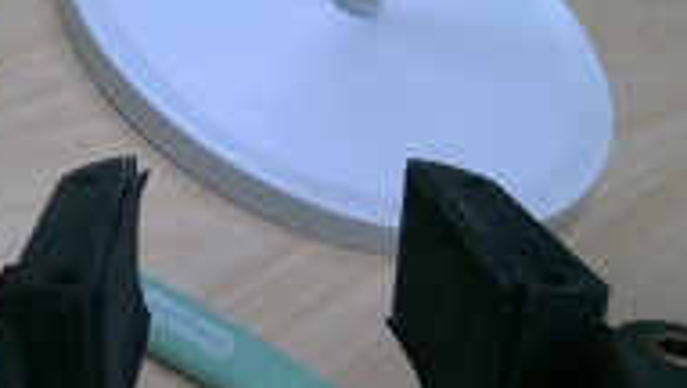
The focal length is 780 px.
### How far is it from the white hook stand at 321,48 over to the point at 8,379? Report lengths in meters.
0.211 meters.

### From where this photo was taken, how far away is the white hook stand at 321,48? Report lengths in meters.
0.265 meters.

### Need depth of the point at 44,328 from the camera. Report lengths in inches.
2.9 inches.

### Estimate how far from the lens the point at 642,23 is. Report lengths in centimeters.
39.3 centimeters.

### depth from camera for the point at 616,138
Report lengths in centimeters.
32.2 centimeters.

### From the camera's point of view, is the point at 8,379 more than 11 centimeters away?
No.

